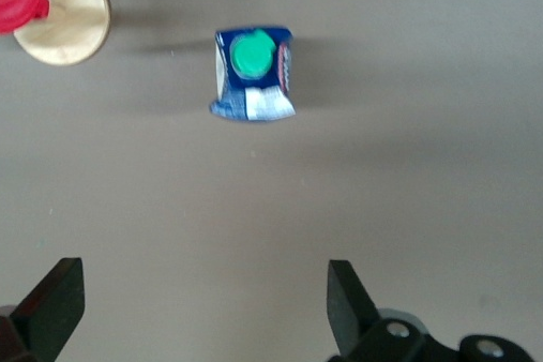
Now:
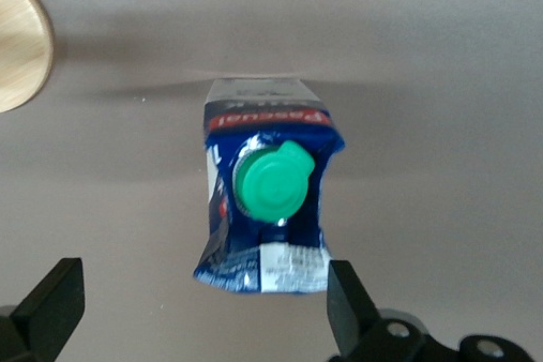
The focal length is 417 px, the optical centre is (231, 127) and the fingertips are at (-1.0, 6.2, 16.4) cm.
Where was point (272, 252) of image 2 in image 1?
[253, 95]
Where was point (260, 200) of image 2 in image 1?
[245, 65]
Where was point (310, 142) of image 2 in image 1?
[273, 35]
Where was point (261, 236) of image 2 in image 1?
[246, 84]
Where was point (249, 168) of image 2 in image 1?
[238, 46]
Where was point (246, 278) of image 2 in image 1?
[239, 110]
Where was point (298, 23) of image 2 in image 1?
out of view
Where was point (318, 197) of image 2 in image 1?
[278, 65]
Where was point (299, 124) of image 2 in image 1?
[267, 27]
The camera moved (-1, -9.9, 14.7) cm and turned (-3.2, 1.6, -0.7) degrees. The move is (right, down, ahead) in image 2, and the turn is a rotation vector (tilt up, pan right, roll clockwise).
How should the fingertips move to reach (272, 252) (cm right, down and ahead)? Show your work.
Match in image 1: (253, 95)
Lens distortion: small
Corrected for the turn = (253, 95) rotated by (3.2, -1.6, 0.7) degrees = (242, 72)
Disparity in y = 72 - 252 = -180 px
Pixels from centre = 72 - 127 = -55 px
Depth = (focal length * move down - pixels from centre * move ahead) / disparity = (417 * (-9.9) - (-55) * 14.7) / (-180) = (-4128.3 - (-808.5)) / (-180) = -3319.8 / (-180) = 18.4 cm
Right of the camera = (x - centre x) * depth / focal length = (272 - 231) * 18.4 / 417 = 1.8 cm
Down from the camera = (y - centre y) * depth / focal length = (252 - 127) * 18.4 / 417 = 5.5 cm
From the fingertips = (right, down, depth) - fingertips = (1.8, 5.5, 18.4) - (-1.0, 6.2, 16.4) = (2.8, -0.7, 2.0) cm
Between the fingers? no
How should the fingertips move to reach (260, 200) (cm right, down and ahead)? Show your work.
Match in image 1: (245, 65)
Lens distortion: small
Corrected for the turn = (245, 65) rotated by (3.2, -1.6, 0.7) degrees = (234, 41)
Disparity in y = 41 - 200 = -159 px
Pixels from centre = 41 - 127 = -86 px
Depth = (focal length * move down - pixels from centre * move ahead) / disparity = (417 * (-9.9) - (-86) * 14.7) / (-159) = (-4128.3 - (-1264.2)) / (-159) = -2864.1 / (-159) = 18.0 cm
Right of the camera = (x - centre x) * depth / focal length = (260 - 231) * 18.0 / 417 = 1.3 cm
Down from the camera = (y - centre y) * depth / focal length = (200 - 127) * 18.0 / 417 = 3.2 cm
From the fingertips = (right, down, depth) - fingertips = (1.3, 3.2, 18.0) - (-1.0, 6.2, 16.4) = (2.3, -3.0, 1.6) cm
Between the fingers? no
